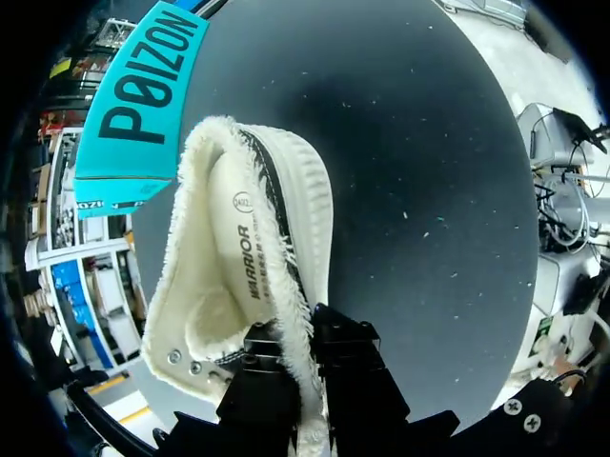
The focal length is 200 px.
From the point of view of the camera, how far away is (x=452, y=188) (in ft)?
0.339

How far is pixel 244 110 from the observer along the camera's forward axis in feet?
0.544

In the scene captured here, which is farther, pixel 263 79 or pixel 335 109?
pixel 263 79

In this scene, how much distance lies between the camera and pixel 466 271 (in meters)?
0.103

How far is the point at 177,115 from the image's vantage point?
0.211 m

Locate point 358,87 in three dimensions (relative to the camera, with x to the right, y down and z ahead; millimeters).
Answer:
(36, -111, 119)

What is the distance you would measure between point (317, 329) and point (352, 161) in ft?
0.351

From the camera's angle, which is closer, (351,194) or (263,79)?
(351,194)

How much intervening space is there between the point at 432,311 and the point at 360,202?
9.3 centimetres

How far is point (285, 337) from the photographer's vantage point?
77 millimetres

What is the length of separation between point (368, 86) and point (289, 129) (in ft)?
0.238

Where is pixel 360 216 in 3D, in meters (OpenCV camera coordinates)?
(0.033, -0.012, 0.132)

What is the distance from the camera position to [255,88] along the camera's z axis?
6.23 inches

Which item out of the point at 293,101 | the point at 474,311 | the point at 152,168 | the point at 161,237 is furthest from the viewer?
the point at 161,237

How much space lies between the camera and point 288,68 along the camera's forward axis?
0.141 m

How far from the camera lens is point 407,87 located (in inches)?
4.10

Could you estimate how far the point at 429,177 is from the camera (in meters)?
0.109

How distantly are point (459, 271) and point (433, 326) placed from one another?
0.044 meters

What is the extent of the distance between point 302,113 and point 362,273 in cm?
13.1

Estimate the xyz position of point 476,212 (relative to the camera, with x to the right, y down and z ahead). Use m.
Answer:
(0.107, -0.014, 0.097)

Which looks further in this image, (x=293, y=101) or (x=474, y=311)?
(x=293, y=101)

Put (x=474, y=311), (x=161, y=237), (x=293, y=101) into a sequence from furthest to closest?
(x=161, y=237) → (x=293, y=101) → (x=474, y=311)

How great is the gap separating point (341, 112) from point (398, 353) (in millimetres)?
189
